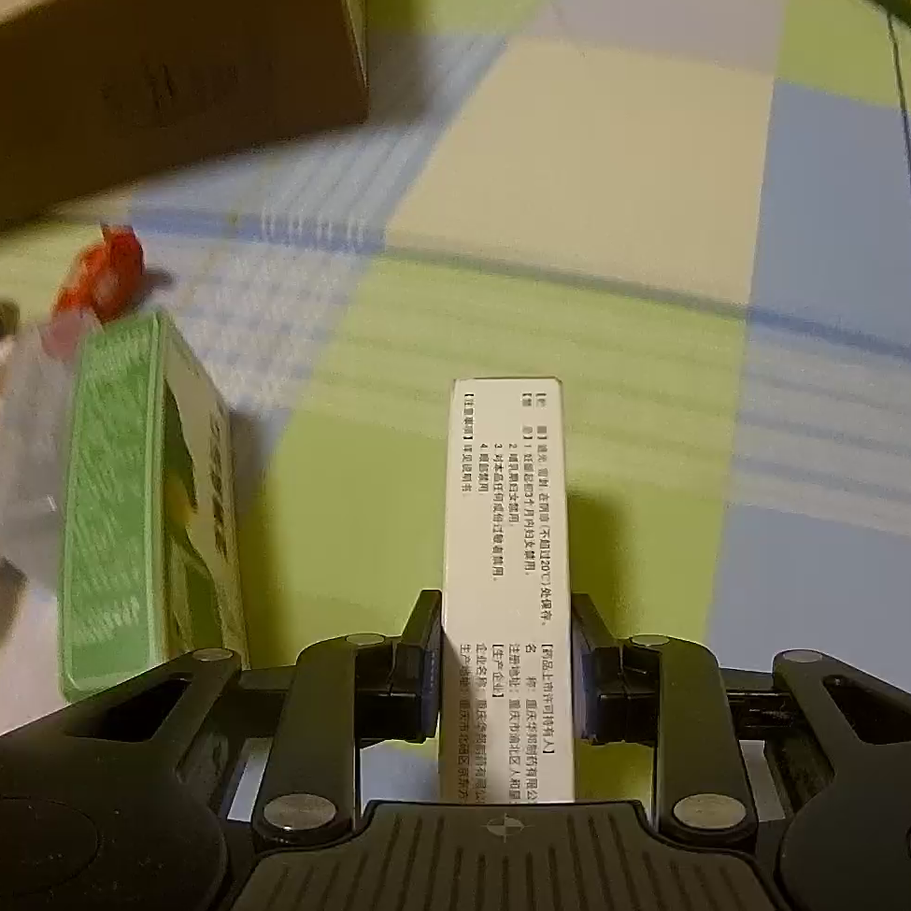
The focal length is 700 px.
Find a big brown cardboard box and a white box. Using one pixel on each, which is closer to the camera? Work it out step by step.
Big brown cardboard box: at (191, 17), depth ≈ 23.2 cm
White box: at (507, 654), depth ≈ 12.0 cm
Comparison: 12.0 < 23.2
Closer to the camera: white box
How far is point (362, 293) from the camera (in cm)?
25.6
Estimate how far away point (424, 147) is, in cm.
29.6
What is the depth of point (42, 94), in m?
0.24
